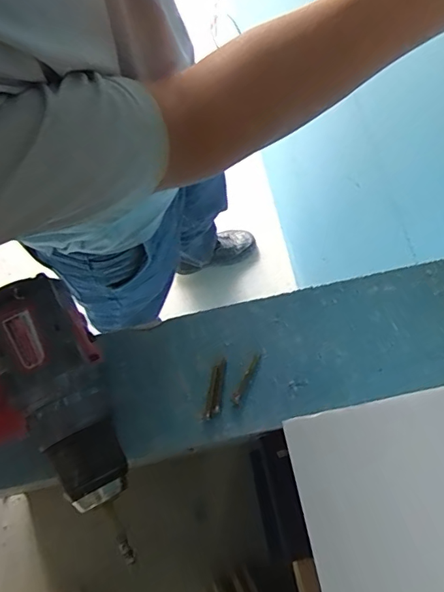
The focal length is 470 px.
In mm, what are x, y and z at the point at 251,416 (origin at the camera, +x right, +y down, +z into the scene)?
(20, 81, 318)

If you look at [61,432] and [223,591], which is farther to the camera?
[223,591]

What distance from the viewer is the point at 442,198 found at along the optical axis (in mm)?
490

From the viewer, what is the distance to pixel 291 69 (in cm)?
34.8

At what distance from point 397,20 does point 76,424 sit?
1.106 feet

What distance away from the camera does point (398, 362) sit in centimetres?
32.5

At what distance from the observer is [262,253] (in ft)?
5.097

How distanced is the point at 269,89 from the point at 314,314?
171mm

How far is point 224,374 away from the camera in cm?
32.7

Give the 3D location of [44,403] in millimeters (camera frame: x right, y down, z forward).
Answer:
(-102, 62, 272)

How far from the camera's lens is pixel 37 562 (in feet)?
4.266

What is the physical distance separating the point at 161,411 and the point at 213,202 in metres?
0.762

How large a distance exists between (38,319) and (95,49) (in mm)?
165

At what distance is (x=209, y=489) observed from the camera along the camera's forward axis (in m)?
1.237

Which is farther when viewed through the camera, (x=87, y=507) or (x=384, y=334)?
(x=384, y=334)

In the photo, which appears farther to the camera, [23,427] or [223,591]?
[223,591]

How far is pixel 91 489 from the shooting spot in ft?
0.886

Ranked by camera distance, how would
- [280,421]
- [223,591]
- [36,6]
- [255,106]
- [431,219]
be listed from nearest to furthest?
[36,6], [280,421], [255,106], [431,219], [223,591]

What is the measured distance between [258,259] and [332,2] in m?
1.165

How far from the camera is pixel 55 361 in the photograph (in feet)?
0.902

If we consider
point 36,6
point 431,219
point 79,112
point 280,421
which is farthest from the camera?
point 431,219

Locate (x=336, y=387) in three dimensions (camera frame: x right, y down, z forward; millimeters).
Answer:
(78, 62, 320)

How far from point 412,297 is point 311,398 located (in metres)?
0.105
